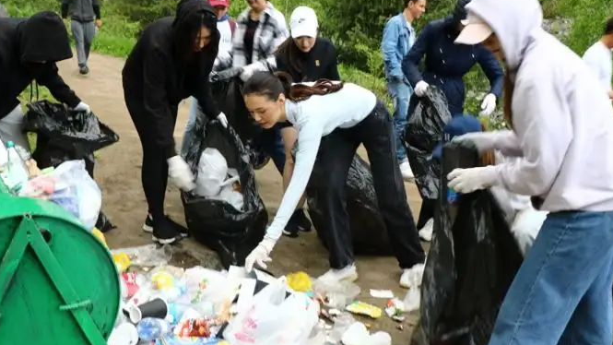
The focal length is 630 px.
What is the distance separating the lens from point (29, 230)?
1.82 metres

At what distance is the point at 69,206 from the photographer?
2335mm

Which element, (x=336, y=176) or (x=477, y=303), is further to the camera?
(x=336, y=176)

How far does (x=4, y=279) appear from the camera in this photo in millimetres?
1817

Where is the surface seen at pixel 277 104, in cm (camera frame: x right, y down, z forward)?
(-13, -30, 278)

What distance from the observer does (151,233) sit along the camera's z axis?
12.3 ft

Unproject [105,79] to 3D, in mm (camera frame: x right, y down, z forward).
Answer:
(-2815, -1299, 8855)

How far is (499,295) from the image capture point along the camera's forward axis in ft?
7.57

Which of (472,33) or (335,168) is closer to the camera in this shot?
(472,33)

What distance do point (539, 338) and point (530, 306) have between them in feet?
0.38

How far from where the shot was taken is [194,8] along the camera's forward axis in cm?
297

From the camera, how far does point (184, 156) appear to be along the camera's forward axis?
3.63 metres

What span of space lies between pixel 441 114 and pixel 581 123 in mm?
2141

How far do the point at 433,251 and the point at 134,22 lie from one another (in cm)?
1640

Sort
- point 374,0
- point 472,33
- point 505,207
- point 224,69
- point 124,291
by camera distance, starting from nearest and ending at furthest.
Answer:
point 472,33
point 505,207
point 124,291
point 224,69
point 374,0

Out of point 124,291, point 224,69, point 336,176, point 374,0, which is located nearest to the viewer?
point 124,291

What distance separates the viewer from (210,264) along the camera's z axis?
135 inches

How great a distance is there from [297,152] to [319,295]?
2.53 feet

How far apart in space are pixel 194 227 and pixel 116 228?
24.0 inches

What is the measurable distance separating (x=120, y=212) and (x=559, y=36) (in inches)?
292

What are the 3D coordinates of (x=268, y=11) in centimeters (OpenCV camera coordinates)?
(-26, -109, 426)

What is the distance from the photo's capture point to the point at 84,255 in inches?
78.2

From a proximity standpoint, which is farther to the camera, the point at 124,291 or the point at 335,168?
the point at 335,168
